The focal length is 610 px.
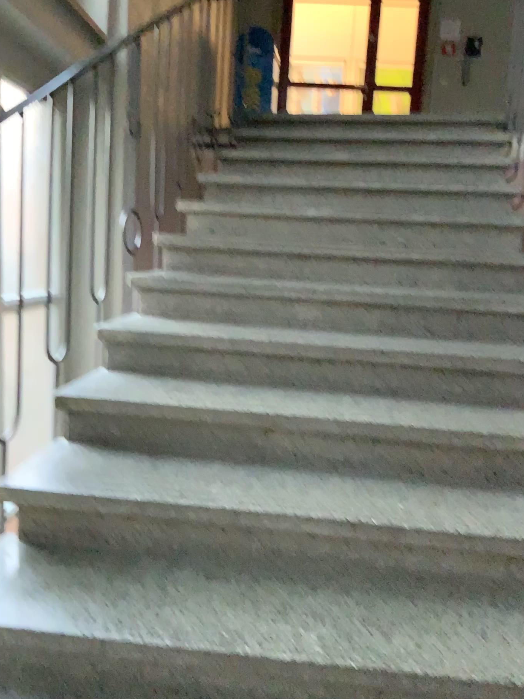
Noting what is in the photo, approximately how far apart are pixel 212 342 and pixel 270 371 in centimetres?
22

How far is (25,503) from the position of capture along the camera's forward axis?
1.57 meters

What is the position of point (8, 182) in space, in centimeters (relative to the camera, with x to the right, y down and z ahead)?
(-100, -66, 240)

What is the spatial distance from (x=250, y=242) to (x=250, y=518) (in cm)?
159

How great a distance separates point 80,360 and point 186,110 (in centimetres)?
139

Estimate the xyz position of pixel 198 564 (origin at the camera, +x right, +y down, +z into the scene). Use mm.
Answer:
(-159, 535, 1532)

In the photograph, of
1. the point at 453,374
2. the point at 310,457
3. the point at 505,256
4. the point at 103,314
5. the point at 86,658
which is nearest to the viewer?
the point at 86,658

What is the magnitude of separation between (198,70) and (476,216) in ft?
5.02

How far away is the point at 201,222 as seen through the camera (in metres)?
2.93

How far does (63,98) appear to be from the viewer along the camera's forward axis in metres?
2.59

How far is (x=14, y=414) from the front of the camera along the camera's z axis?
2.37 m

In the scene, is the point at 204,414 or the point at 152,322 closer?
the point at 204,414

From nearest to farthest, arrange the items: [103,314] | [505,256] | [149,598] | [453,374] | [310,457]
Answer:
[149,598]
[310,457]
[453,374]
[103,314]
[505,256]

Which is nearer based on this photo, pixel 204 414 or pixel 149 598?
pixel 149 598

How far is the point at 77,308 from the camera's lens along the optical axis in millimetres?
2392

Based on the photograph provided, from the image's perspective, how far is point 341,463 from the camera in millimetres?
1759

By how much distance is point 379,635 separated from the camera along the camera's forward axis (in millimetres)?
1313

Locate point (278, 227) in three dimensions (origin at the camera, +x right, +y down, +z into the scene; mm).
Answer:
(79, -576, 2906)

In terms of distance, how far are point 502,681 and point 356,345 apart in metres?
1.15

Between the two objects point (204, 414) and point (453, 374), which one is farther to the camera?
point (453, 374)

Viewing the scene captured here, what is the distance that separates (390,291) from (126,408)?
1.12 metres

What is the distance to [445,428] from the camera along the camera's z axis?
5.72ft

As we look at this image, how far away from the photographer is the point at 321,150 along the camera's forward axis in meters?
3.61
